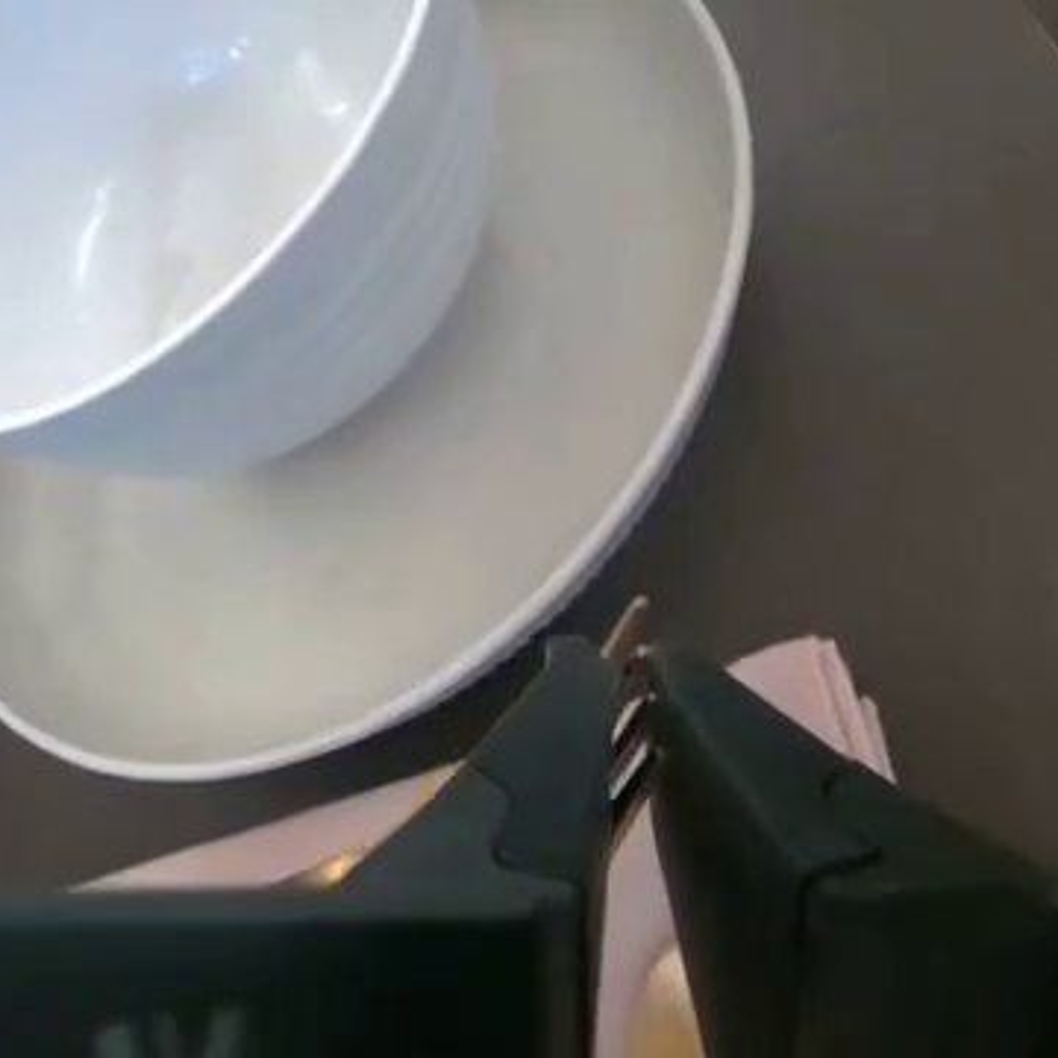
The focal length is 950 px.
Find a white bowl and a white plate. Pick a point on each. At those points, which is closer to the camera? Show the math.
White bowl: pixel (171, 207), depth: about 23.7 cm
White plate: pixel (204, 627), depth: about 21.5 cm
Depths: 21.5 < 23.7
Answer: white plate
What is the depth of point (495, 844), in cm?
6.2
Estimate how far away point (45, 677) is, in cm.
21.4
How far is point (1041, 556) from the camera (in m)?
0.159
